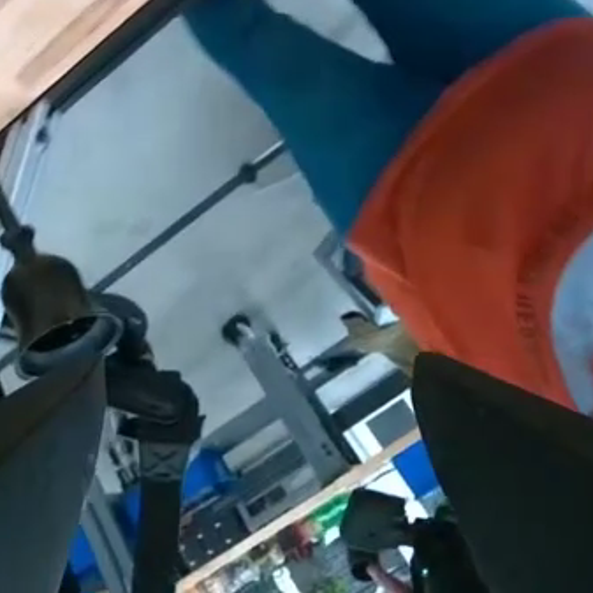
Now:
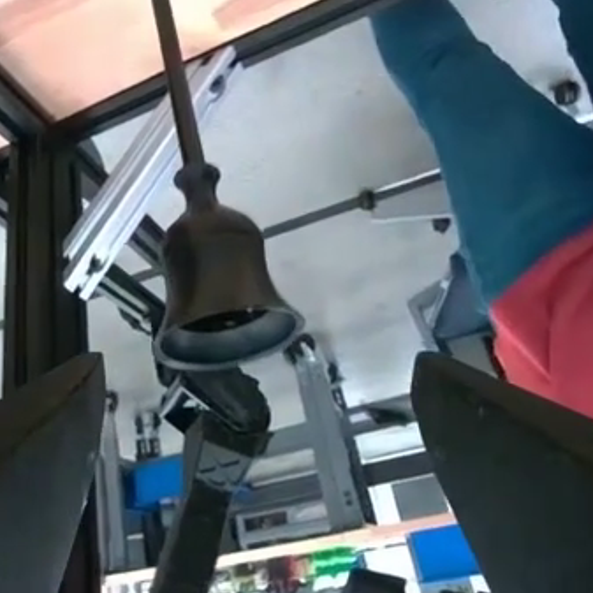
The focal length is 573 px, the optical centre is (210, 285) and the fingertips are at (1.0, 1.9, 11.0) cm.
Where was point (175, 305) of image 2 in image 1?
[21, 336]
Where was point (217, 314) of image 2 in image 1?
[48, 333]
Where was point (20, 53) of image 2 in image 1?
out of view
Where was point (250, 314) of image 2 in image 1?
[80, 324]
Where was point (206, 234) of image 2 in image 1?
[31, 278]
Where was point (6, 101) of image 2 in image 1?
out of view
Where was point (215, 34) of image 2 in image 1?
[25, 95]
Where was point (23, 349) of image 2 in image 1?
out of view
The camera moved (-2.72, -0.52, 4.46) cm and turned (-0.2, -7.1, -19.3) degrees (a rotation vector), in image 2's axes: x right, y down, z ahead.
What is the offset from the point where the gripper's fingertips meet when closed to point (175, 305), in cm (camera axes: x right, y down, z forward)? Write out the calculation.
Match in image 1: (21, 336)
Lens distortion: small
Without the rotation = (21, 336) rotated by (0.2, 7.1, 19.3) degrees = (90, 281)
Shift in x = 90 - 175 = -85 px
Pixels from centre = 90 - 210 = -120 px
Depth = (focal length * move right - pixels from centre * move ahead) / shift = (573 * (-2.72) - (-120) * 4.46) / (-85) = (-1558.56 - (-535.2)) / (-85) = -1023.36 / (-85) = 12.0 cm
Right of the camera = (x - centre x) * depth / focal length = (175 - 210) * 12.0 / 573 = -0.7 cm
Down from the camera = (y - centre y) * depth / focal length = (305 - 285) * 12.0 / 573 = 0.4 cm
Offset = (right, down, depth) - fingertips = (-0.7, 0.4, 12.0) - (1.0, 1.9, 11.0) = (-1.7, -1.5, 1.0) cm
Would the fingertips close on that exact spot? maybe
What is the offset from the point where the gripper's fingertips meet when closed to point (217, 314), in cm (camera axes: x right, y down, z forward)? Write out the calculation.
Match in image 1: (48, 333)
Lens distortion: small
Without the rotation = (48, 333) rotated by (0.2, 7.1, 19.3) degrees = (115, 287)
Shift in x = 115 - 217 = -102 px
Pixels from centre = 115 - 210 = -95 px
Depth = (focal length * move right - pixels from centre * move ahead) / shift = (573 * (-2.72) - (-95) * 4.46) / (-102) = (-1558.56 - (-423.7)) / (-102) = -1134.86 / (-102) = 11.1 cm
Right of the camera = (x - centre x) * depth / focal length = (217 - 210) * 11.1 / 573 = 0.1 cm
Down from the camera = (y - centre y) * depth / focal length = (314 - 285) * 11.1 / 573 = 0.6 cm
Offset = (right, down, depth) - fingertips = (0.1, 0.6, 11.1) - (1.0, 1.9, 11.0) = (-0.9, -1.3, 0.1) cm
Would the fingertips close on that exact spot? maybe
